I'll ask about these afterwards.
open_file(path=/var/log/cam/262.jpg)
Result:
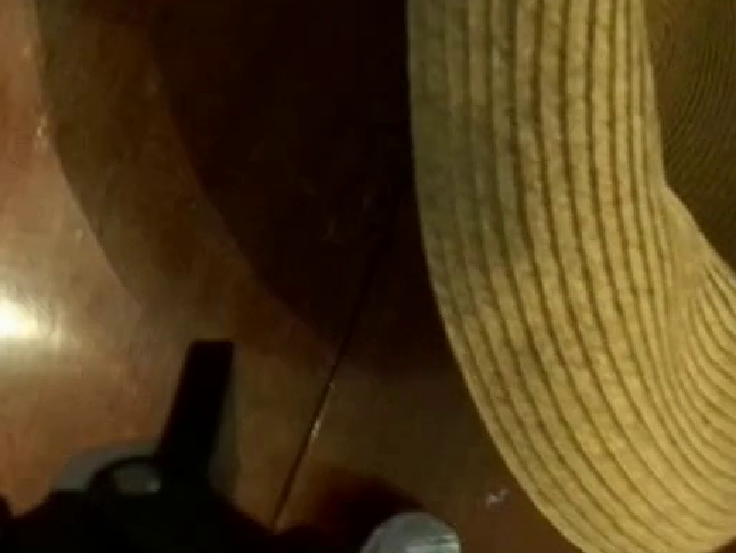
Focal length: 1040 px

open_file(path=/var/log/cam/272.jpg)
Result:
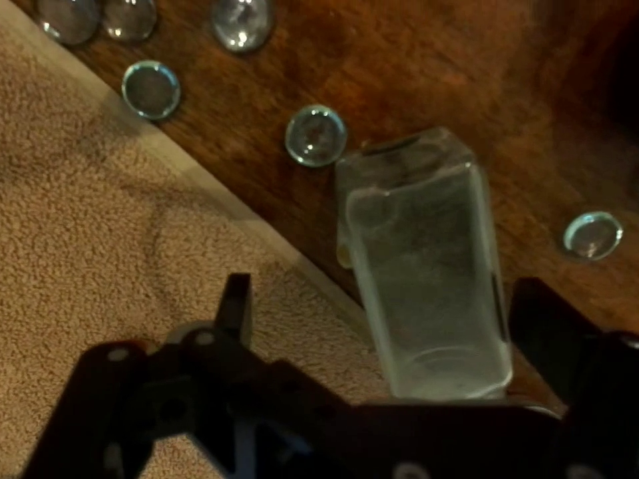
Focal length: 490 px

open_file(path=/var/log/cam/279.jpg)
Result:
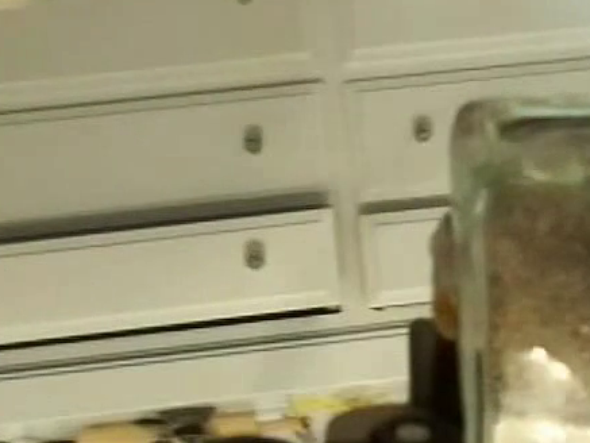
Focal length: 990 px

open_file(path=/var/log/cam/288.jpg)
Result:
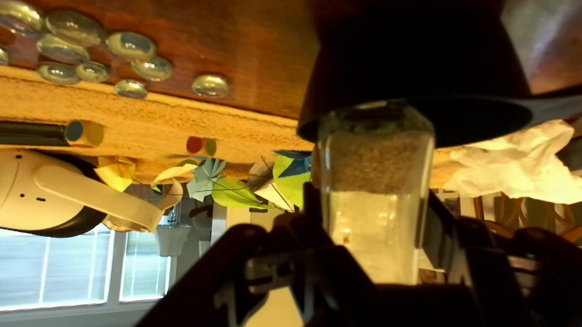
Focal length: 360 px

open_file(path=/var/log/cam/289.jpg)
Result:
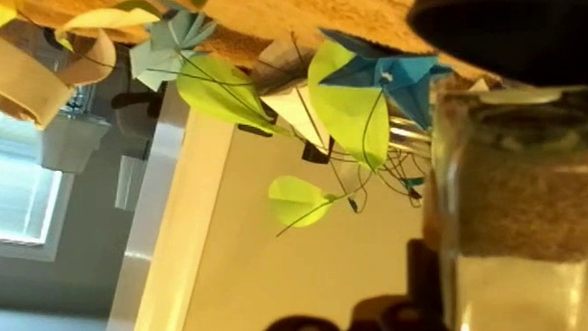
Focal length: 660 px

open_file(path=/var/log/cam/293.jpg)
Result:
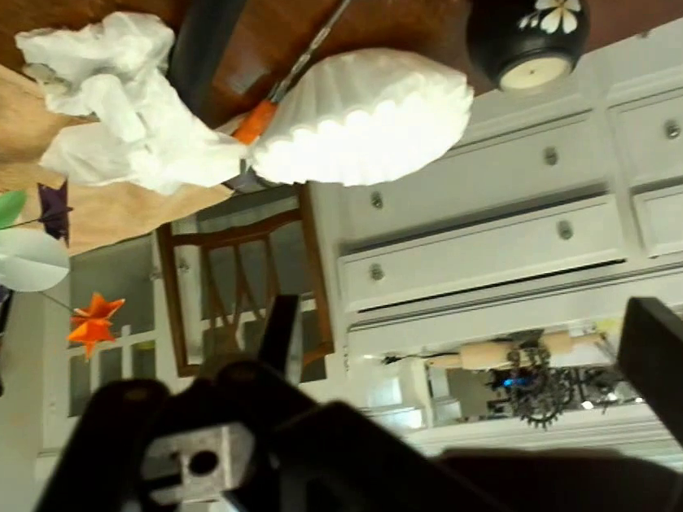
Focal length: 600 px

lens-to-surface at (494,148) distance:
131.1 cm.
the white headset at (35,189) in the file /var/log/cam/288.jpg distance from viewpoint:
39.3 cm.
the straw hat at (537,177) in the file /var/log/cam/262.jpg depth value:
19.9 cm.
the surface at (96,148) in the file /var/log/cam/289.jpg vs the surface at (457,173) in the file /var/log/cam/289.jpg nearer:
The surface at (457,173) in the file /var/log/cam/289.jpg.
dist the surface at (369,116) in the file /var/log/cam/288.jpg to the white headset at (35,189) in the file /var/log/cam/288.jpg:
40.2 cm.
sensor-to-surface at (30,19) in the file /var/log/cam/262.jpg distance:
25.4 cm.
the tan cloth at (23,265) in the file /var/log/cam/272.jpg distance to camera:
18.5 cm.
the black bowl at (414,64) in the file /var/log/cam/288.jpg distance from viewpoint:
11.5 cm.
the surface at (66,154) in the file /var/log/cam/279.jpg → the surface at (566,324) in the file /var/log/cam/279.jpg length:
133.5 cm.
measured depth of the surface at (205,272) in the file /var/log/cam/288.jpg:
9.9 cm.
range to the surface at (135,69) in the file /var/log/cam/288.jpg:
18.8 cm.
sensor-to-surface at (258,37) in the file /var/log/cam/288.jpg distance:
16.0 cm.
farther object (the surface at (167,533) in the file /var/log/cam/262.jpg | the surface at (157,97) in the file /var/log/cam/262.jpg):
The surface at (157,97) in the file /var/log/cam/262.jpg.
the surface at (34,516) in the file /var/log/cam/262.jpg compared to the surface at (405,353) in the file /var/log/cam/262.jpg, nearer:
The surface at (34,516) in the file /var/log/cam/262.jpg.
